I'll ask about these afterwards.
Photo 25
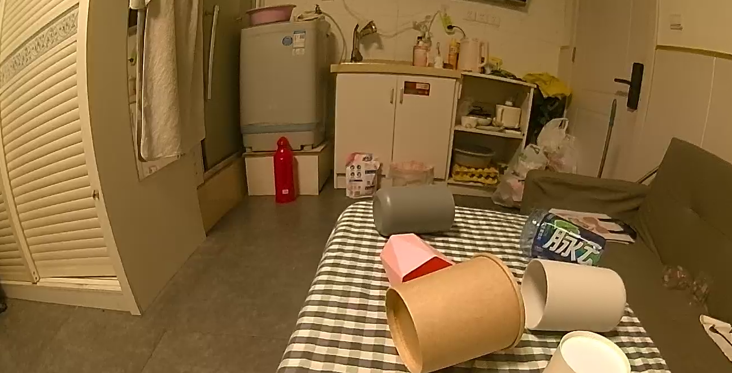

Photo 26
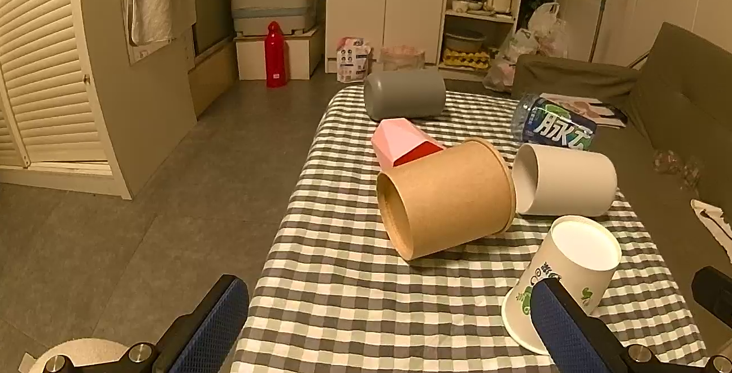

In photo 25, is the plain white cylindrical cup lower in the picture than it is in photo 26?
Yes

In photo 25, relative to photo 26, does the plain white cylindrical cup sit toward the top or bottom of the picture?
Bottom

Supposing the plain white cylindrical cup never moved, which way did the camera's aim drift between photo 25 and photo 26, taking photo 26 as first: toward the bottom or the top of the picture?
The top

